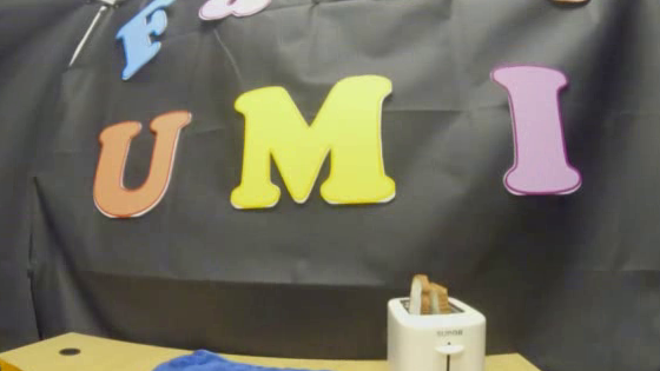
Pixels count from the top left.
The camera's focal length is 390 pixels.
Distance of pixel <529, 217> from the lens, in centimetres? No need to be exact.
Its depth is about 61 centimetres.
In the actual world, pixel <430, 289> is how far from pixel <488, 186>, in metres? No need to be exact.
Around 0.25 metres, point to point.
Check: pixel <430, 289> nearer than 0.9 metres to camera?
yes
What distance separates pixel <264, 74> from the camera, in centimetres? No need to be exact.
86 centimetres or so.
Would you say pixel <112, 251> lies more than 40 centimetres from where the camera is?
yes
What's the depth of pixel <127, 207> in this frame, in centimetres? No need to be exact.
Maybe 85 centimetres.
